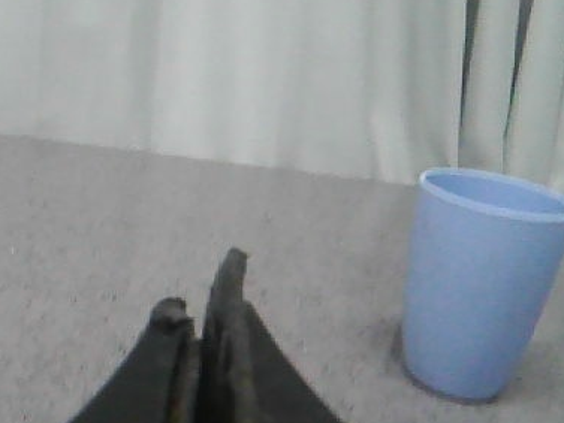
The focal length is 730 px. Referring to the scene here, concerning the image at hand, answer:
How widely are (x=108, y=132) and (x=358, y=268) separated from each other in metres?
0.351

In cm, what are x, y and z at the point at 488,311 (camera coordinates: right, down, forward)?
(10.1, 4.9, 37.8)

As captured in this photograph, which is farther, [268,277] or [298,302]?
[268,277]

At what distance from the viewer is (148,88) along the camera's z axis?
0.768 meters

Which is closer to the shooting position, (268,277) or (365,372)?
(365,372)

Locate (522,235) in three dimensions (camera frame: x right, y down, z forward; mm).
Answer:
(113, 11, 361)

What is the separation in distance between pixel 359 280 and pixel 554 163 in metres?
0.415

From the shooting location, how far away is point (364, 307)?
19.55 inches

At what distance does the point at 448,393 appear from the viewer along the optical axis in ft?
1.321

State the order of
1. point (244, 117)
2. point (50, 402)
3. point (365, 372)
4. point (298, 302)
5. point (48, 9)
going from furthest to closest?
point (244, 117)
point (48, 9)
point (298, 302)
point (365, 372)
point (50, 402)

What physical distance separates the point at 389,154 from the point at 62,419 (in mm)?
569

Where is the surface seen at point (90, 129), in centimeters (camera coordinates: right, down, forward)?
(-20.7, -8.9, 77.5)

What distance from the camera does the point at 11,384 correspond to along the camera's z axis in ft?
1.110

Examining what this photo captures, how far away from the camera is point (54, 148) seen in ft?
2.467

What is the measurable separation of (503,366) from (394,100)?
45.0 centimetres

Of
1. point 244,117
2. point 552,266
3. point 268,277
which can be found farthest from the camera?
point 244,117

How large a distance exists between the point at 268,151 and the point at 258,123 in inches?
1.36

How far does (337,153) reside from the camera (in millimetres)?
817

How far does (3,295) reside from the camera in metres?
0.423

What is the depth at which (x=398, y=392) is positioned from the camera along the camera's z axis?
39.9 cm

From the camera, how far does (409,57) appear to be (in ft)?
2.569

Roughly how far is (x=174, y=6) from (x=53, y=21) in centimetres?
12.5
